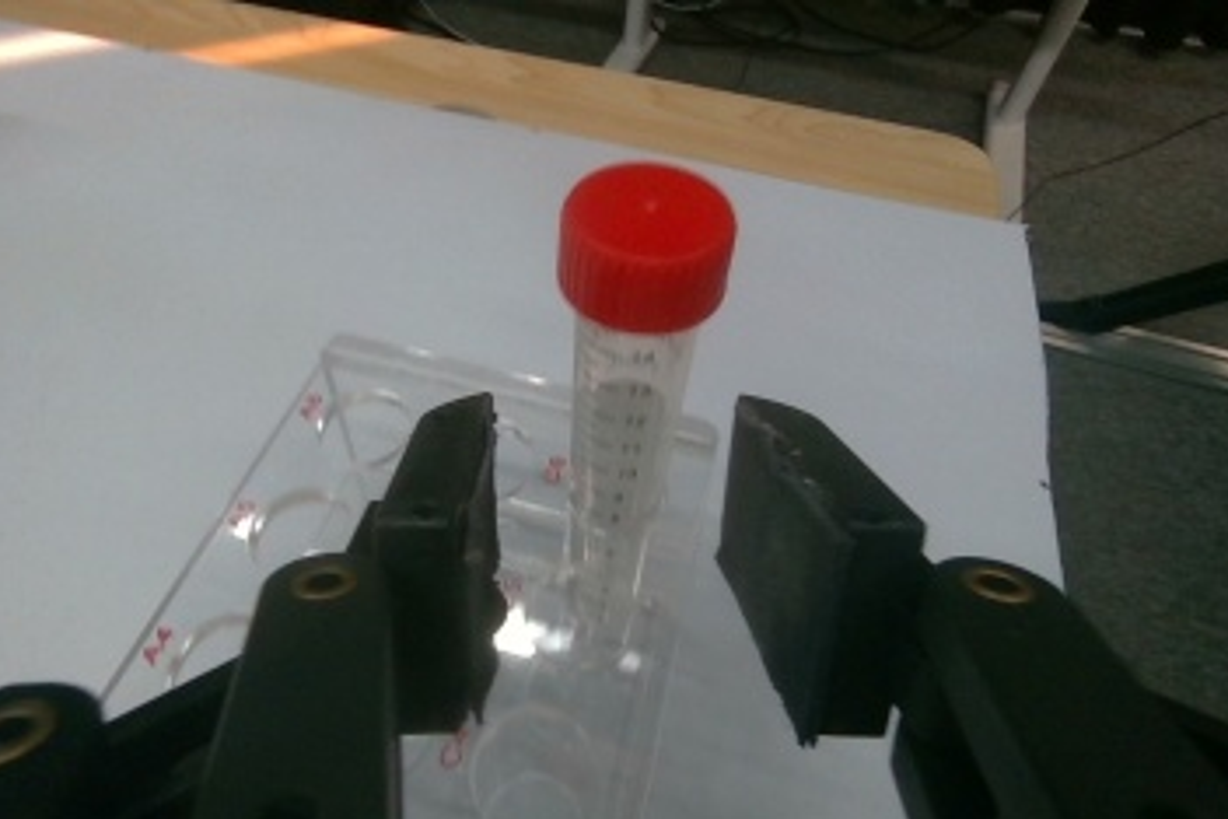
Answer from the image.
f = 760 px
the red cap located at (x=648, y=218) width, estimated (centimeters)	2.0
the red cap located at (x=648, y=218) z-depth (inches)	3.5
